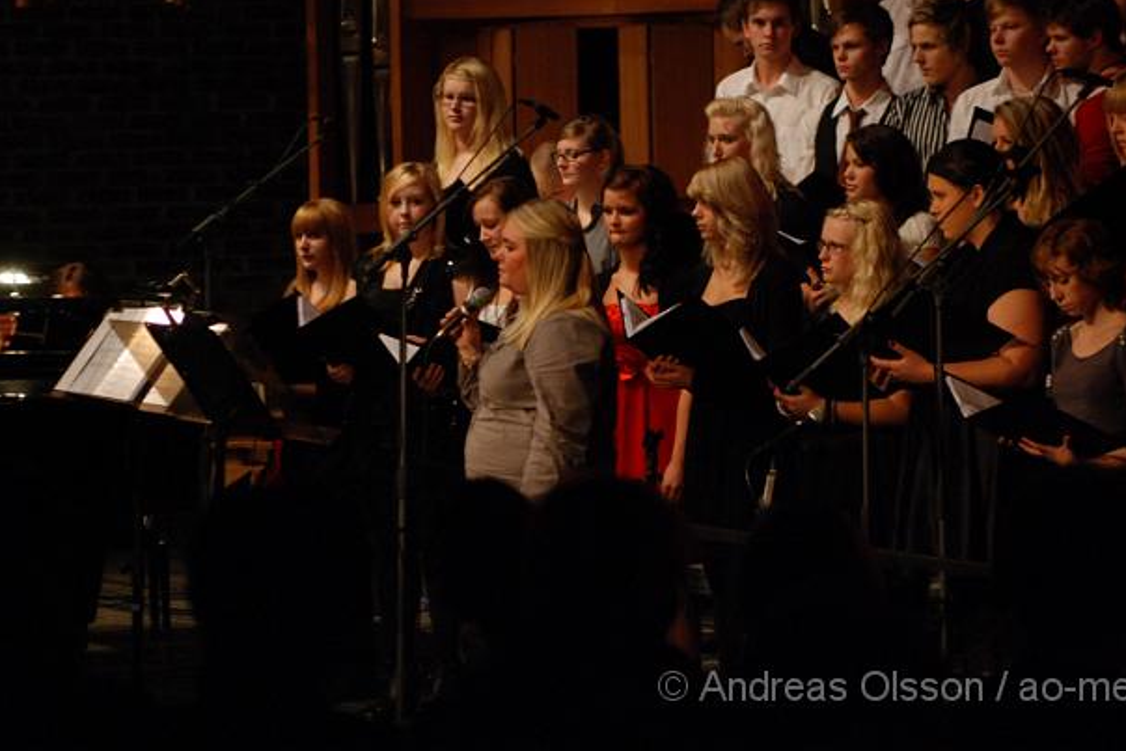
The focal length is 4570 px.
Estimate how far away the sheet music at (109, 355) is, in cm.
1154.7
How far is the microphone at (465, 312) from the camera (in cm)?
1086.7
